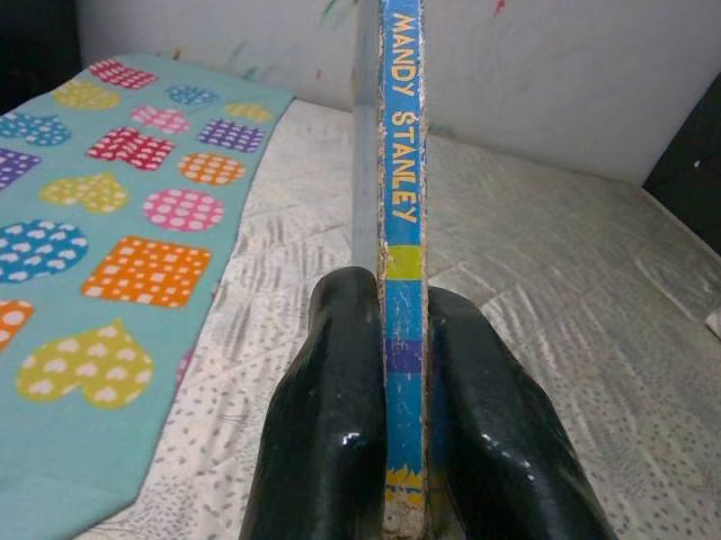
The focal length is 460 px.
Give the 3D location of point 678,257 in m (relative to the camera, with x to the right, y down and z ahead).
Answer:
(0.811, -0.031, 1.194)

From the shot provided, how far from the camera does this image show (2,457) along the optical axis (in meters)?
0.409

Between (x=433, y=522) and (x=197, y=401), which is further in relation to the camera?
(x=197, y=401)

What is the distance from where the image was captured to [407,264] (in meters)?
0.075

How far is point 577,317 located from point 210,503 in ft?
2.230

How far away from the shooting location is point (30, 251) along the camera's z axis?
0.622 metres

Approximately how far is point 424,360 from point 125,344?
0.560 metres

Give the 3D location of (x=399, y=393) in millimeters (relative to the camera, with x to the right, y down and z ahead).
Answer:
(5, 18, 68)

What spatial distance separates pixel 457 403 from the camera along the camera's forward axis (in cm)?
6.1

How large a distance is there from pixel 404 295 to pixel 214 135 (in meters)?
1.059

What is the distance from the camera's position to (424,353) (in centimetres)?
7.0

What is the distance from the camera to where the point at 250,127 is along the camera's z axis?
3.648 ft

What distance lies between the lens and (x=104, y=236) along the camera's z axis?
682 mm

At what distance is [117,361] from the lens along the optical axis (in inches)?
20.45

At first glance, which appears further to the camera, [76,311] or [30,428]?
[76,311]

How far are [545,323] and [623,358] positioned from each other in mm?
137

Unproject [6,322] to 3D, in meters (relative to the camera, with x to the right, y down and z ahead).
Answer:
(-0.413, 0.061, 0.524)

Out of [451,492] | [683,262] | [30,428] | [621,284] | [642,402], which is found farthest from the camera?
[683,262]

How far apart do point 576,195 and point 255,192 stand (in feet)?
3.144

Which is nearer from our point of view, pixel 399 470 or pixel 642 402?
pixel 399 470

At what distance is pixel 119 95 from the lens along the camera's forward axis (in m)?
1.043

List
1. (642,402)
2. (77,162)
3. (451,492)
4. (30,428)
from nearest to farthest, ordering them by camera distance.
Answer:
(451,492) → (30,428) → (642,402) → (77,162)

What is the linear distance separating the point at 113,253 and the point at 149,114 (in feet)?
1.630
